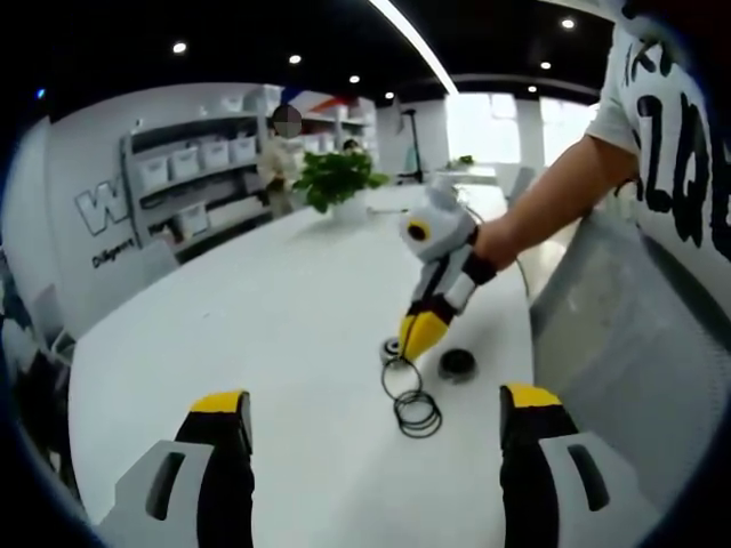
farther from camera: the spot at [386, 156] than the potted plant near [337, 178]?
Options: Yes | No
Yes
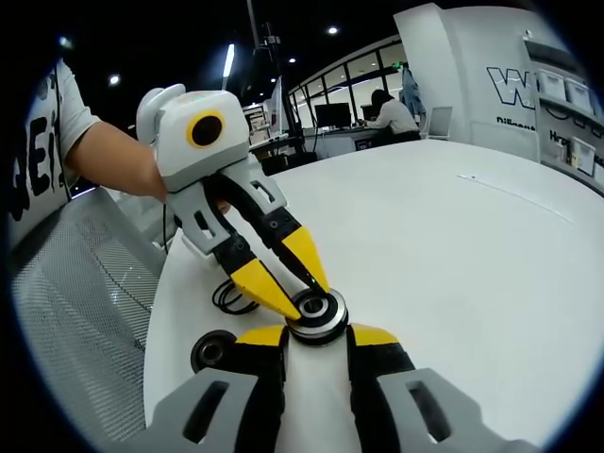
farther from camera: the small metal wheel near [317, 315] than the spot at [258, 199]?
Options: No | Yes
No
